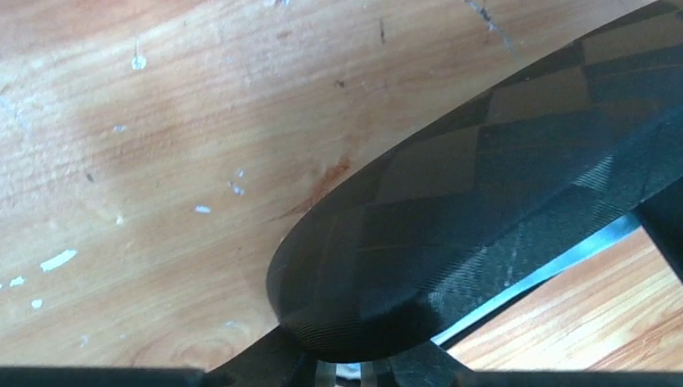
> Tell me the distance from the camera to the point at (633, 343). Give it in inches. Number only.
9.2
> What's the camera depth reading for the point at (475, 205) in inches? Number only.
3.5
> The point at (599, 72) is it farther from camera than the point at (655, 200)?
No.
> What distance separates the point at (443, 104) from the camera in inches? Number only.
6.1
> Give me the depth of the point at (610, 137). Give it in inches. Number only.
3.4
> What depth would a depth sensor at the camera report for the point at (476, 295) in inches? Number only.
3.4
